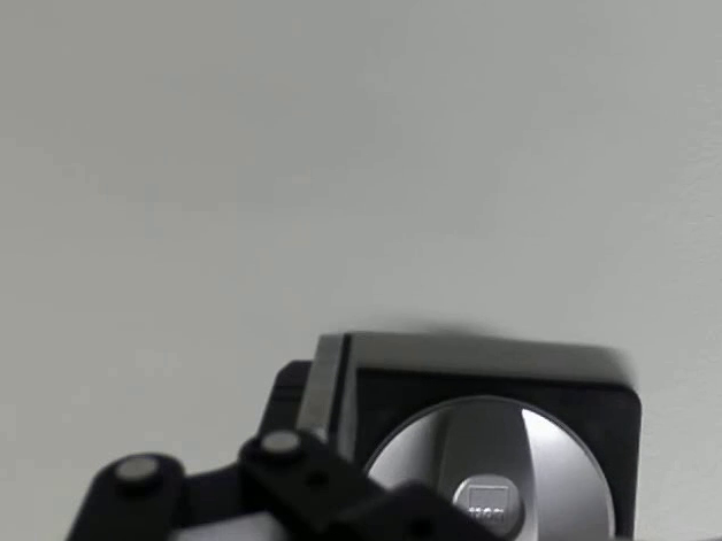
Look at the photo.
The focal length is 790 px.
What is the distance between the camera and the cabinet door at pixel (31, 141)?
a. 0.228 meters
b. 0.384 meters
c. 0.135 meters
a
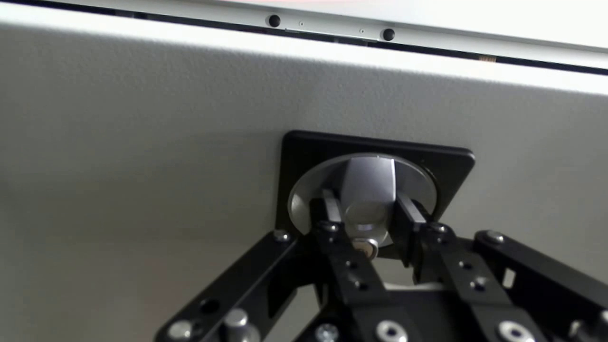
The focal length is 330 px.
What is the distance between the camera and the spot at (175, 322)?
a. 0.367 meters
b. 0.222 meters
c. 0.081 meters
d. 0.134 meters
c
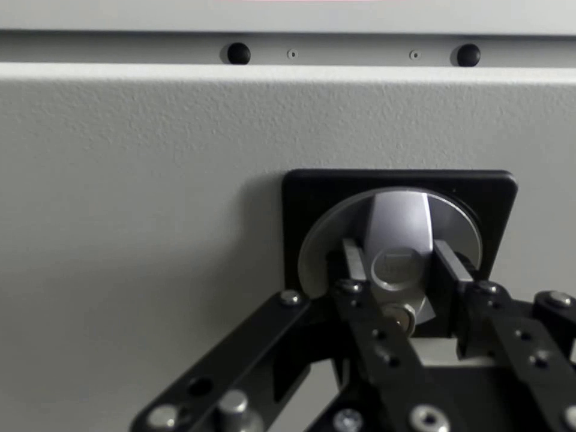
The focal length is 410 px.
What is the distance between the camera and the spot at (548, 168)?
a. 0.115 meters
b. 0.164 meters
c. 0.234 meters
b
